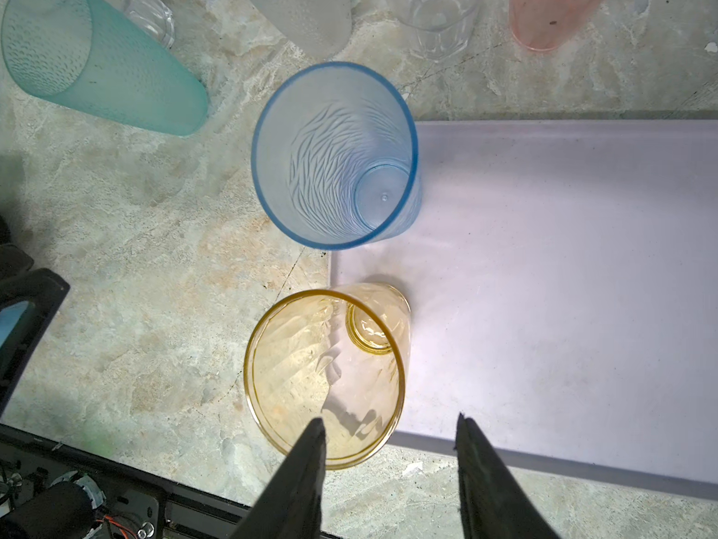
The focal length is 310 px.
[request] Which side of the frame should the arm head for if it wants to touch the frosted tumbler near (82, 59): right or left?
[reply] left
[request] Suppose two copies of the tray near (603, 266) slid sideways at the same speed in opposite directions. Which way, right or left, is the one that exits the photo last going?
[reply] left
